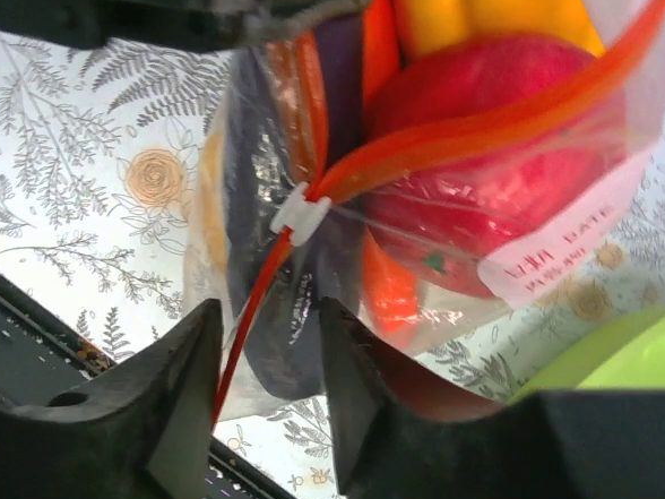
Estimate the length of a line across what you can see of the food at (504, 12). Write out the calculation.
Physical size ≈ 5.3 cm
Endpoints: (396, 16), (585, 10)
Apparent size = √((585 - 396)² + (16 - 10)²) = 189 px
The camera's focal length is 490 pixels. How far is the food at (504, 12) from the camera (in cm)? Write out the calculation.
Distance = focal length × physical size / apparent size = 490 × 5.3 / 189 = 13.7 cm
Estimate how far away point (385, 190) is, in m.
0.134
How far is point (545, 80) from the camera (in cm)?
12.2
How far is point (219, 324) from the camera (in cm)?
13.7
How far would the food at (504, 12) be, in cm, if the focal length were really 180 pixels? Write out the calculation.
Distance = focal length × physical size / apparent size = 180 × 5.3 / 189 = 5.0 cm
